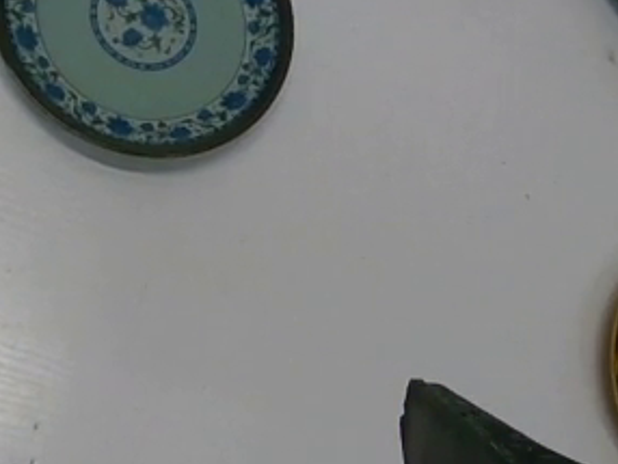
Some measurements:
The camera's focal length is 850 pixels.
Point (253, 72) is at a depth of 0.433 m.
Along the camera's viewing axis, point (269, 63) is 0.434 m out.
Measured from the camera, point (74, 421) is 0.364 m away.
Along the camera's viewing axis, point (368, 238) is 0.445 m out.
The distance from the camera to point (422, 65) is 0.484 m.
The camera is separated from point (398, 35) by 0.482 m.
